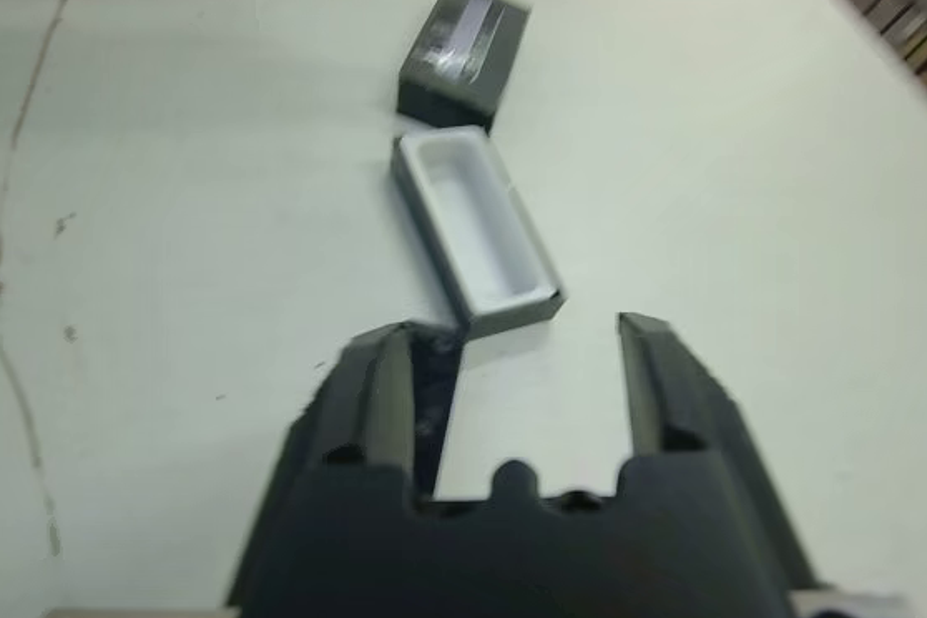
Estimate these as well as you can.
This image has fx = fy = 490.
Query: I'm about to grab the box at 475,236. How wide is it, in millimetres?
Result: 51 millimetres.
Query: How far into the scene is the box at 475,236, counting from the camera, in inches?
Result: 9.7 inches.
